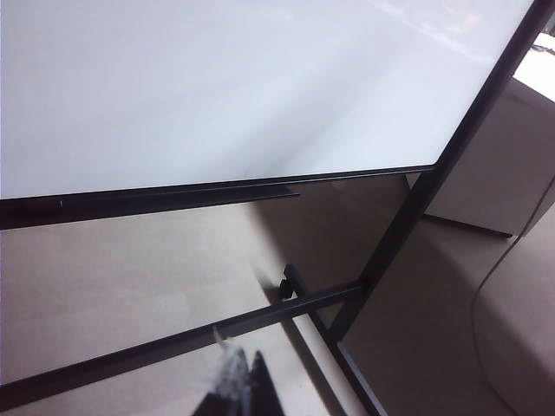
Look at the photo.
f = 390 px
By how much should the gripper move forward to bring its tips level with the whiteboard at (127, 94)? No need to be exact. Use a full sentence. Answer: To be level with the whiteboard at (127, 94), the gripper must still advance 30 centimetres.
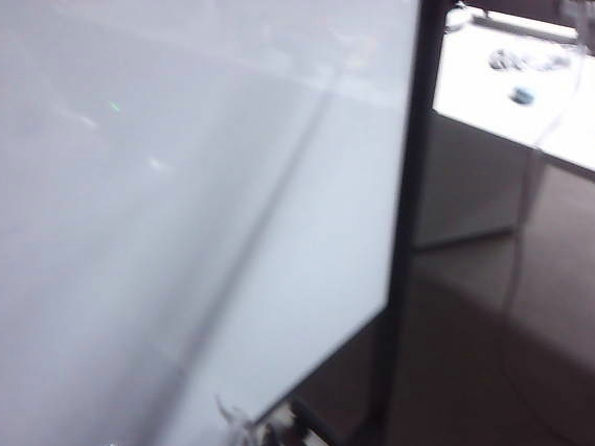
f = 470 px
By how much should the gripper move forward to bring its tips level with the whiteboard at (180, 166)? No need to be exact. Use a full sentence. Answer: To be level with the whiteboard at (180, 166), the gripper must still advance 26 centimetres.
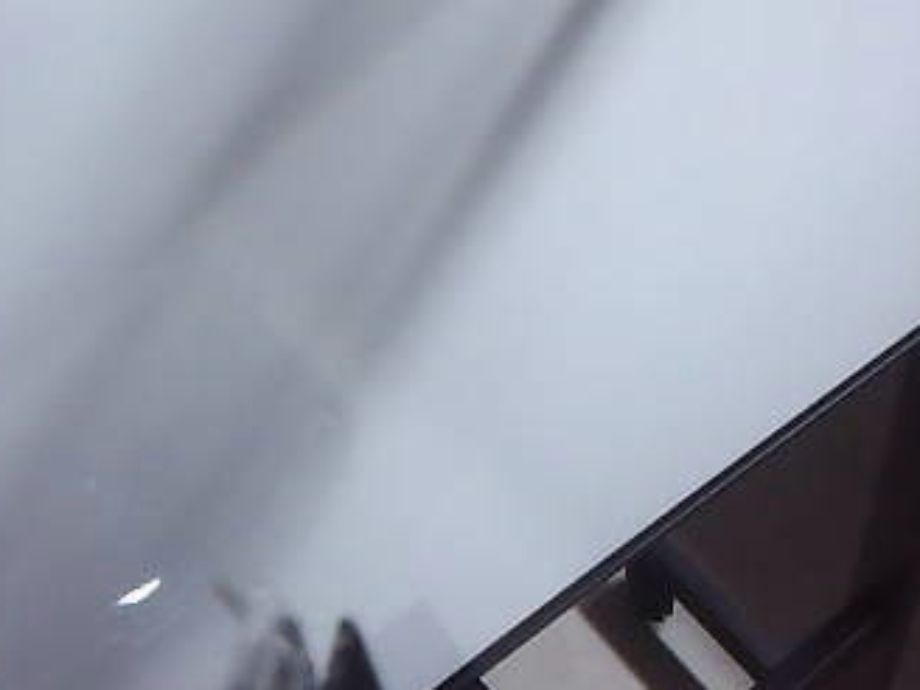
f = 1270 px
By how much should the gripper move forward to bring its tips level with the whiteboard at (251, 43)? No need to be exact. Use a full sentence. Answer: To be level with the whiteboard at (251, 43), the gripper must still advance 20 centimetres.
